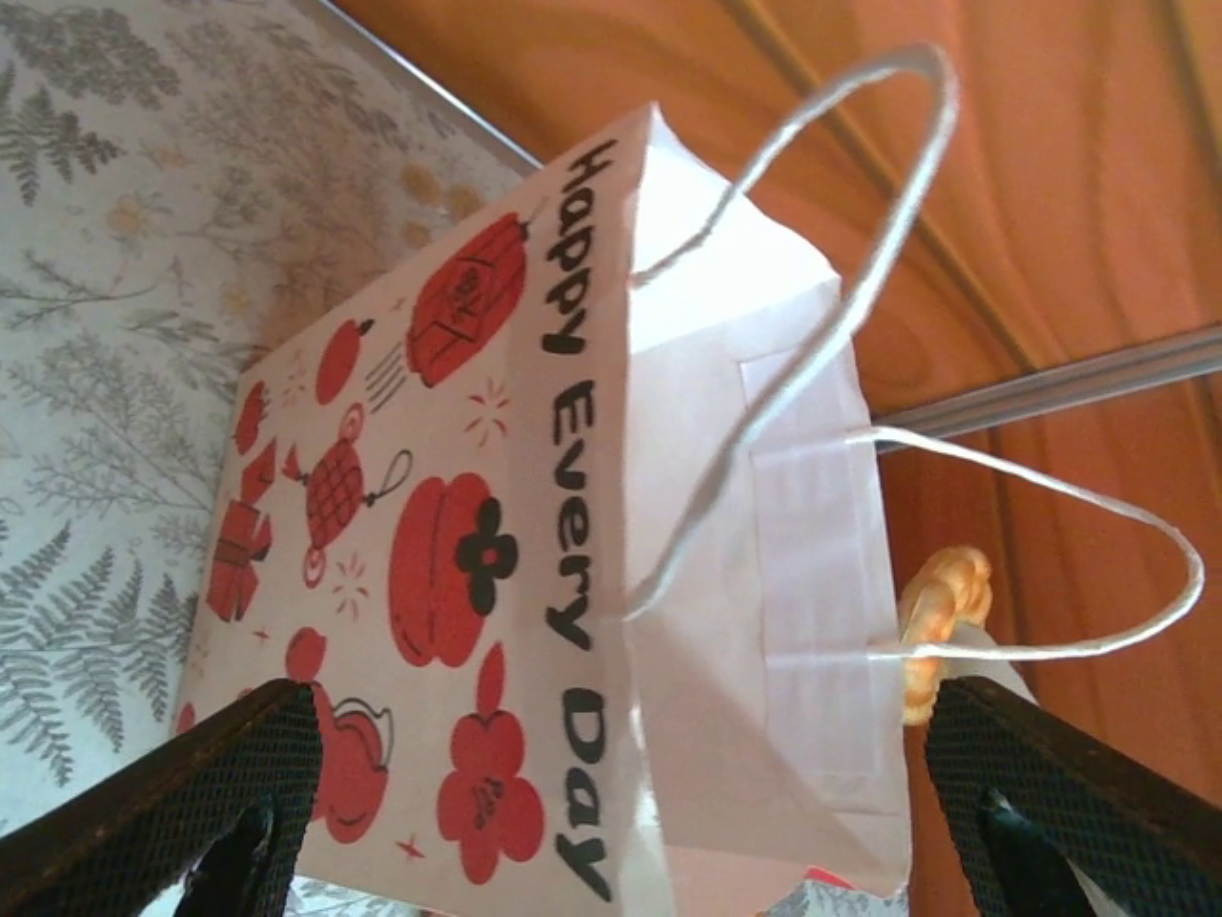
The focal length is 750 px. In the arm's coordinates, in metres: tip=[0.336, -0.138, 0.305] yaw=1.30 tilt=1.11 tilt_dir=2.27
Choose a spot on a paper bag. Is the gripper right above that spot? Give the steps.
Paper bag: pixel (464, 459)
Where the gripper would land: (49, 736)
Gap right in the picture: about 0.040 m
Gap up in the picture: about 0.071 m
Picture right, in the arm's axes = (cos(yaw), sin(yaw)) = (cos(1.30), sin(1.30)) = (0.267, 0.964)
Picture up, in the arm's axes = (-sin(yaw), cos(yaw)) = (-0.964, 0.267)
Move = gap right * picture right + gap up * picture up = 0.040 * (0.267, 0.964) + 0.071 * (-0.964, 0.267) = (-0.058, 0.058) m
Target = tip + move = (0.336, -0.138) + (-0.058, 0.058) = (0.278, -0.080) m
Length of the move = sqrt((-0.058)^2 + 0.058^2) = 0.082 m
Lined up (within 0.02 m)? 0.082 >= 0.02, so no
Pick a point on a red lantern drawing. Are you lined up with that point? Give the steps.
Red lantern drawing: pixel (468, 297)
Where the gripper would land: (49, 736)
Gap right in the picture: about 0.039 m
Gap up in the picture: about 0.126 m
Picture right, in the arm's axes = (cos(yaw), sin(yaw)) = (cos(1.30), sin(1.30)) = (0.267, 0.964)
Picture up, in the arm's axes = (-sin(yaw), cos(yaw)) = (-0.964, 0.267)
Move = gap right * picture right + gap up * picture up = 0.039 * (0.267, 0.964) + 0.126 * (-0.964, 0.267) = (-0.111, 0.071) m
Target = tip + move = (0.336, -0.138) + (-0.111, 0.071) = (0.225, -0.067) m
Length of the move = sqrt((-0.111)^2 + 0.071^2) = 0.132 m
Lined up (within 0.02 m)? 0.132 >= 0.02, so no
